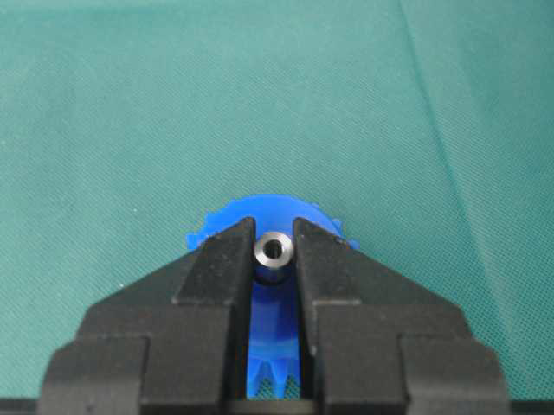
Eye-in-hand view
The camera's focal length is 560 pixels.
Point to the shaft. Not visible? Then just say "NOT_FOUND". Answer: (274, 251)
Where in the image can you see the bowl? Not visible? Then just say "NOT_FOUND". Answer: NOT_FOUND
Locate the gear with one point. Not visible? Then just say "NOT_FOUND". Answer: (260, 210)
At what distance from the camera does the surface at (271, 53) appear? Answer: 26.4 centimeters
